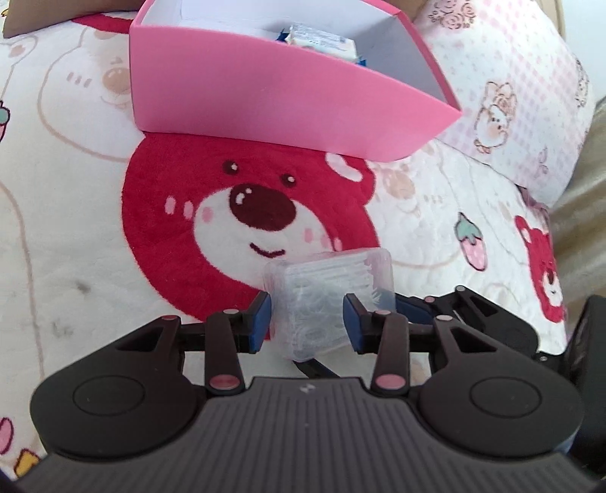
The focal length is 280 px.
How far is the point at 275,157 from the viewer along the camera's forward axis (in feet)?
0.796

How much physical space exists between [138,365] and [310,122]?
216 millimetres

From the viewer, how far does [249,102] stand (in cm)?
19.3

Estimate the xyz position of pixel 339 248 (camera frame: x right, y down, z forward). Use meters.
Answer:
(0.029, 0.012, 0.237)

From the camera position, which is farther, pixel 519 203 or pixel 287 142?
pixel 519 203

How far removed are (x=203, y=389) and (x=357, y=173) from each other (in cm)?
25.3

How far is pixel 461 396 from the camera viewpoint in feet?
0.163

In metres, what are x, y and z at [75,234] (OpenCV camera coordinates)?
(-0.160, 0.000, 0.148)

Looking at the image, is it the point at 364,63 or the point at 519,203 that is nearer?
the point at 364,63

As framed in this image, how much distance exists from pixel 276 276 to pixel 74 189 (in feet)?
0.550

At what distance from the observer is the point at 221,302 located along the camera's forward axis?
0.583 feet

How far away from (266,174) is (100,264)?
14.9cm

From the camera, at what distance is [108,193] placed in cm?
16.9

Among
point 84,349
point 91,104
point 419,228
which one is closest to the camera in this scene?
point 84,349

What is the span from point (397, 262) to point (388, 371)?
0.206 m

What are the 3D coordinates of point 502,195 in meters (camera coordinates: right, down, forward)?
(0.351, -0.069, 0.414)

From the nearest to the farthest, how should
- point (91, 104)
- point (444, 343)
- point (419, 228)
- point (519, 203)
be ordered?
point (444, 343) → point (91, 104) → point (419, 228) → point (519, 203)

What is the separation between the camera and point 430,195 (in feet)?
1.041

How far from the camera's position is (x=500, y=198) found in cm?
40.7

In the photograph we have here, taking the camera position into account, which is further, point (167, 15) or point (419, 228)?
point (419, 228)

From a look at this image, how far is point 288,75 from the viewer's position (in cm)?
17.1

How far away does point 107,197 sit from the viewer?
0.168 metres

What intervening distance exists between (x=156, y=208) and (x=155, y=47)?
112mm
